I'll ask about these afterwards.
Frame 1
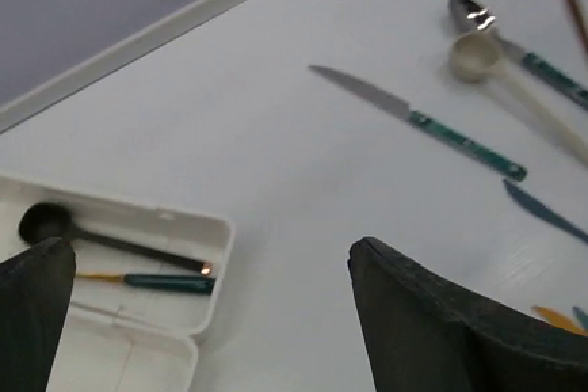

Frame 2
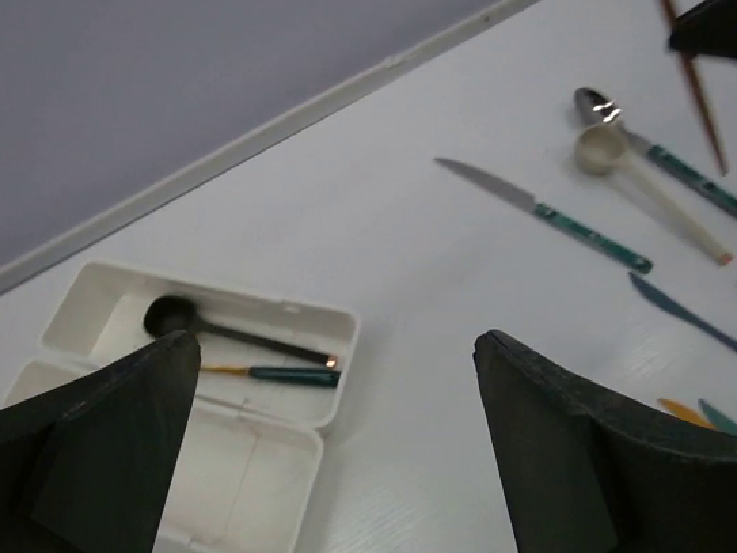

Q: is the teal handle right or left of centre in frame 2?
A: right
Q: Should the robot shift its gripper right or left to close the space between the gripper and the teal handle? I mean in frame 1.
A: right
